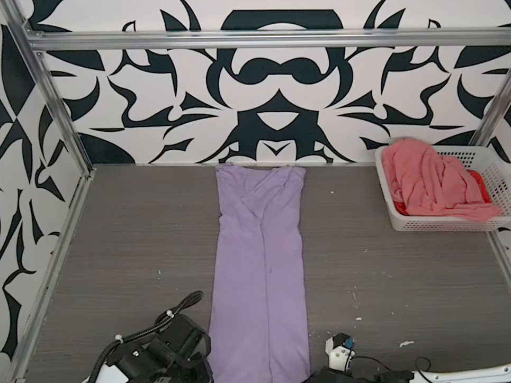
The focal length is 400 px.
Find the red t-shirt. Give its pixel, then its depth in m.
(485, 193), 1.091 m
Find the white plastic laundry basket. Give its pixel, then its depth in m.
(503, 191), 1.077 m
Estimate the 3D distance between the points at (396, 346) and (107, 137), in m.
0.975
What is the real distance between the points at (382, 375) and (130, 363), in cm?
38.5
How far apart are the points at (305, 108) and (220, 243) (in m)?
0.451
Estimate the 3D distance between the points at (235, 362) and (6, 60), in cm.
84.5
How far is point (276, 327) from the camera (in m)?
0.902
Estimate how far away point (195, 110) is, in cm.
113.2
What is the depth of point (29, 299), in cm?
99.9
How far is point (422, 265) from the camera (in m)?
1.031
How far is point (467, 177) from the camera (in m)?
1.086
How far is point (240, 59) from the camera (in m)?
1.022
